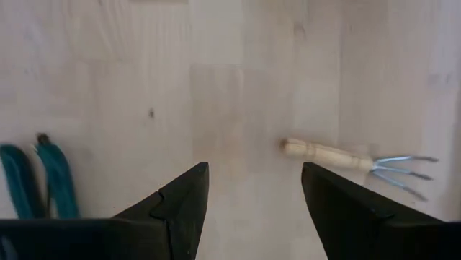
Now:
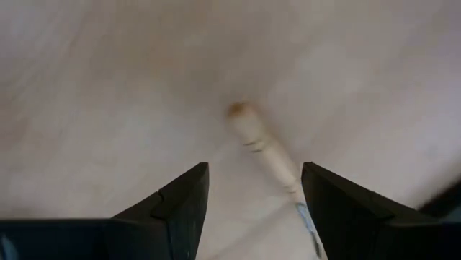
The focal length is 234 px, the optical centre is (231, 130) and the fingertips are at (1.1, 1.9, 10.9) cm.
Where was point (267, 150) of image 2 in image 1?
[316, 151]
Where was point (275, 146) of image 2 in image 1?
[320, 147]
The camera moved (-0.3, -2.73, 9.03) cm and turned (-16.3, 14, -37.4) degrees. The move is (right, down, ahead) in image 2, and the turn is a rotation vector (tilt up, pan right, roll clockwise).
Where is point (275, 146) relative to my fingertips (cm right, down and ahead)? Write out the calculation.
In image 1: (320, 147)
Lens distortion: small
Without the rotation = (320, 147) rotated by (16.3, -14, 37.4) degrees = (256, 115)
Parallax in y = 115 - 146 = -31 px
Pixels from centre = 115 - 130 = -15 px
Depth = (focal length * move down - pixels from centre * move ahead) / parallax = (234 * (-2.73) - (-15) * 9.03) / (-31) = (-638.82 - (-135.45)) / (-31) = -503.37 / (-31) = 16.2 cm
Right of the camera = (x - centre x) * depth / focal length = (275 - 231) * 16.2 / 234 = 3.0 cm
Down from the camera = (y - centre y) * depth / focal length = (146 - 130) * 16.2 / 234 = 1.1 cm
Offset = (right, down, depth) - fingertips = (3.0, 1.1, 16.2) - (1.1, 1.9, 10.9) = (1.9, -0.8, 5.3) cm
Would closing now pinch that exact spot? no
